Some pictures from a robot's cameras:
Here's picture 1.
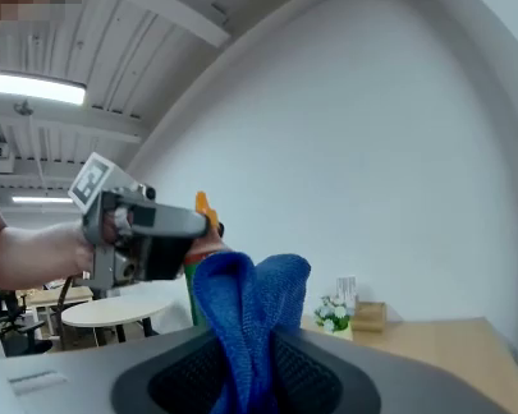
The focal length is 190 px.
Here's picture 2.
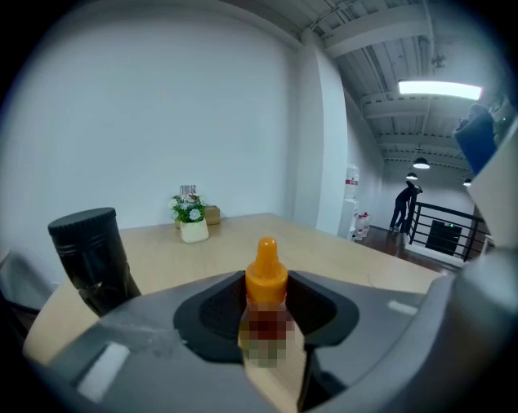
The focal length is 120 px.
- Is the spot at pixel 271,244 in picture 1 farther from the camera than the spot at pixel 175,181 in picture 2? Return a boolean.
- True
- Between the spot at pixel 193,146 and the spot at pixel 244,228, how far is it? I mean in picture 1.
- 0.922 m.
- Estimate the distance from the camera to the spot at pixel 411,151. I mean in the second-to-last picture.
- 0.688 m.
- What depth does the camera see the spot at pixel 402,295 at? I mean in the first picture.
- 0.633 m.
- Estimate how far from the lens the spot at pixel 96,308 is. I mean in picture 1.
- 1.185 m.
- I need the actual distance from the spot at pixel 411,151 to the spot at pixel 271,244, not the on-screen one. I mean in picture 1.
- 0.803 m.
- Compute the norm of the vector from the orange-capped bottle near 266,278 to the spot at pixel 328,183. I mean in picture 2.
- 1.084 m.
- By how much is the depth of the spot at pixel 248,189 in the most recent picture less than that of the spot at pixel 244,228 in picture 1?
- 0.341 m.
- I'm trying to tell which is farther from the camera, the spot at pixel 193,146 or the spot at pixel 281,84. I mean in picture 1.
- The spot at pixel 193,146.
